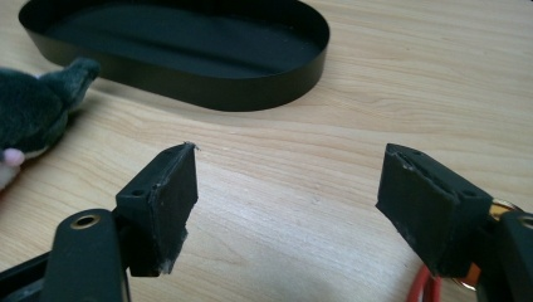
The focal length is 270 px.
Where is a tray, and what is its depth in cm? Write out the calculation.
Location: (226, 54)
Endpoints: (44, 55), (324, 55)
Size in the image = 324 - 44 = 280 px
Physical size ≈ 24.3 cm
Depth = focal length · physical size / size in the image = 270 · 24.3 / 280 = 23.4 cm
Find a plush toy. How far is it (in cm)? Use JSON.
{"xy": [39, 98], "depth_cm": 16.4}
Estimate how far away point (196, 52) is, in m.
0.259
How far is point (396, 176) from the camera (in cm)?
8.7
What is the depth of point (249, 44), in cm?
27.0
